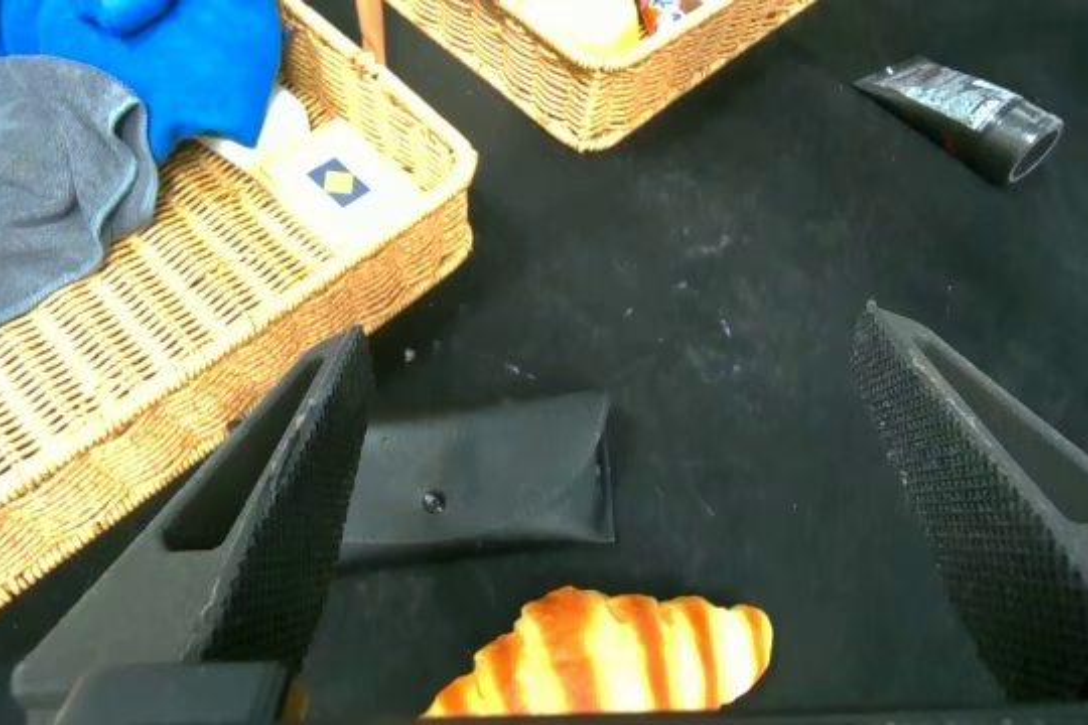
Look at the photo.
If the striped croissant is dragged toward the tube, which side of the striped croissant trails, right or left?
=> left
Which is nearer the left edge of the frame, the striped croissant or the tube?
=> the striped croissant
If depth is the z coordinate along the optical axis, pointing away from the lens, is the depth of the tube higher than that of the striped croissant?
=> yes
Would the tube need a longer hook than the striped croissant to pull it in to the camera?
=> yes
